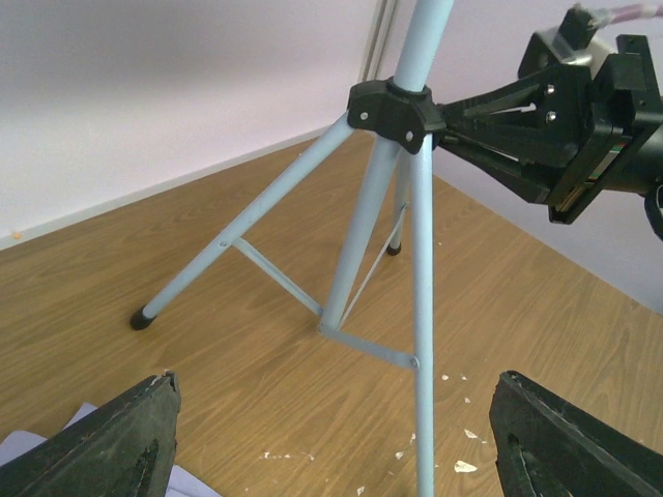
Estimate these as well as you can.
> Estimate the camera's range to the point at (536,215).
70.4 centimeters
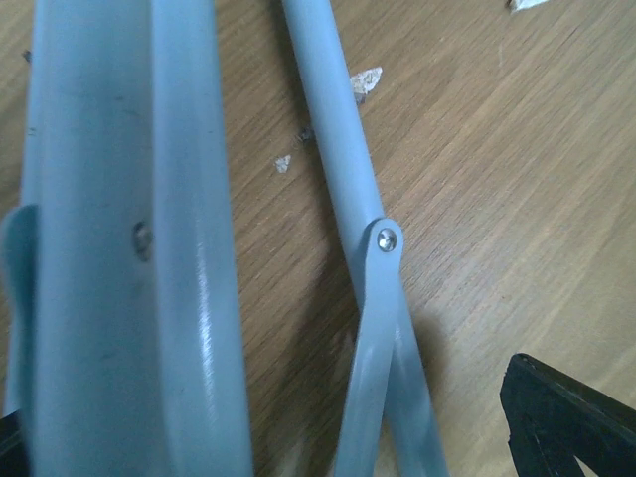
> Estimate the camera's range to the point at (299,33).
10.4 centimeters
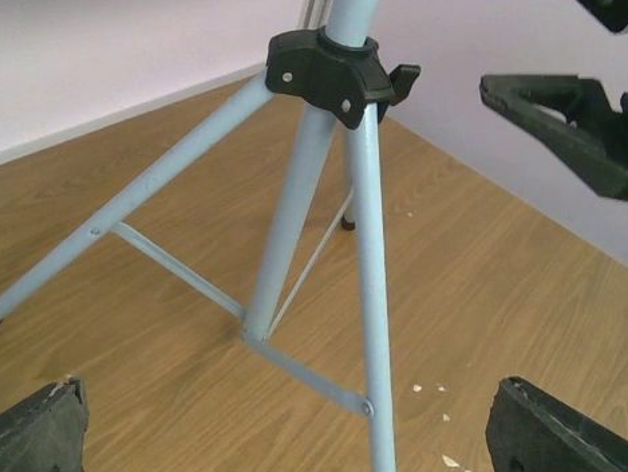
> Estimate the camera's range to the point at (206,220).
52.0 centimeters
